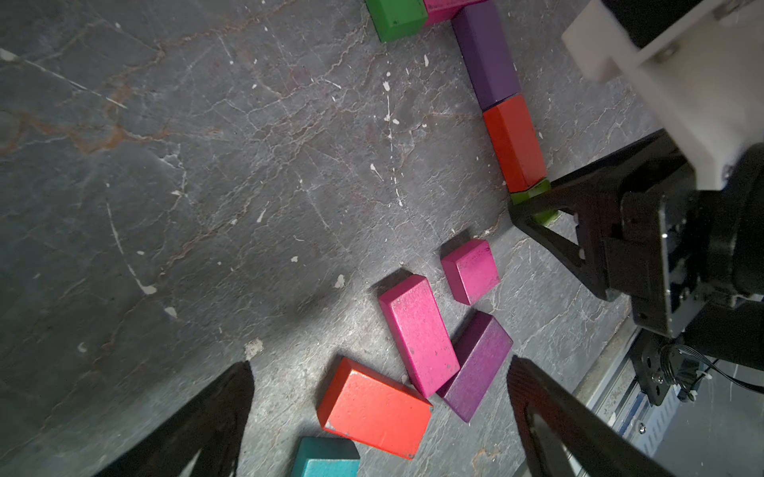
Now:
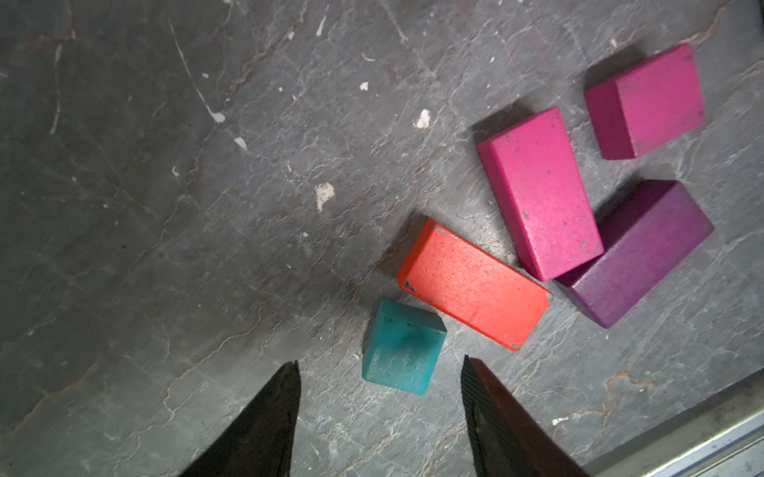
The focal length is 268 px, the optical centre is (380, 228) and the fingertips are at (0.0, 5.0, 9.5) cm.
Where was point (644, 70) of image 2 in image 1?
[469, 255]
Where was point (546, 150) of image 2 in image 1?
[421, 305]
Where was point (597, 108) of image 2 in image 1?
[448, 271]
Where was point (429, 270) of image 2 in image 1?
[346, 408]
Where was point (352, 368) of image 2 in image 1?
out of view
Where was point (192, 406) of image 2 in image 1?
out of view
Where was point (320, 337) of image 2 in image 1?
out of view
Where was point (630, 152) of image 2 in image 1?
[467, 301]
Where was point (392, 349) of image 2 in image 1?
out of view
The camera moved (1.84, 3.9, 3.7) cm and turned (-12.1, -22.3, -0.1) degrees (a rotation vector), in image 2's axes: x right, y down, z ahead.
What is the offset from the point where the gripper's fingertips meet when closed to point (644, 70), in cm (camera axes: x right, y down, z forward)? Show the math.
Match in image 1: (469, 255)
Lens distortion: small, but non-square pixels can throw off triangulation
Estimated depth ~ 10.0 cm
Right of the camera ~ 9.9 cm
Down from the camera ~ -5.5 cm
From the fingertips = (right, down, depth) - fingertips = (9.9, -5.5, 10.0) - (0.0, 5.0, 9.5) = (9.9, -10.5, 0.5) cm
Is that point where the fingertips would close? no
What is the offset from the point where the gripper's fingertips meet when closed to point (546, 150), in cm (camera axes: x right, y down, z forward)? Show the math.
Match in image 1: (421, 305)
Lens distortion: small, but non-square pixels can throw off triangulation
Estimated depth ~ 10.3 cm
Right of the camera ~ 6.4 cm
Down from the camera ~ -2.8 cm
From the fingertips = (right, down, depth) - fingertips = (6.4, -2.8, 10.3) - (0.0, 5.0, 9.5) = (6.4, -7.8, 0.8) cm
Is that point where the fingertips would close? no
